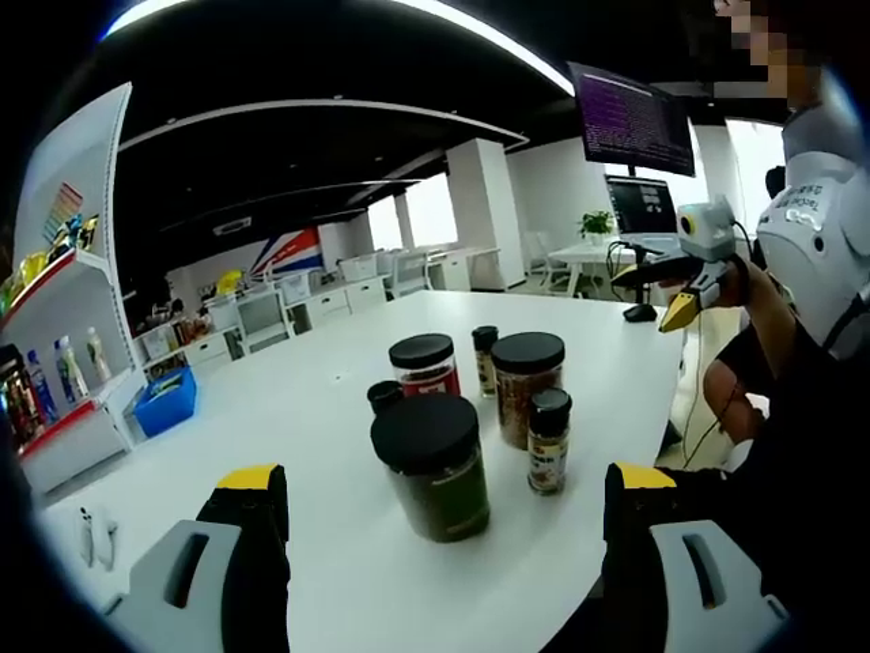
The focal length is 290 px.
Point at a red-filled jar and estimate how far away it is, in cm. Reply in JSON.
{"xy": [424, 363], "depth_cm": 33.9}
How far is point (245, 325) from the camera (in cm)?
192.2
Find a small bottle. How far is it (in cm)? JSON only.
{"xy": [551, 404], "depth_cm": 22.2}
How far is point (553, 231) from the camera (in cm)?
472.0
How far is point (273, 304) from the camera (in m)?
2.067
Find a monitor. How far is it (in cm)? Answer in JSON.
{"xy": [642, 203], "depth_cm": 78.9}
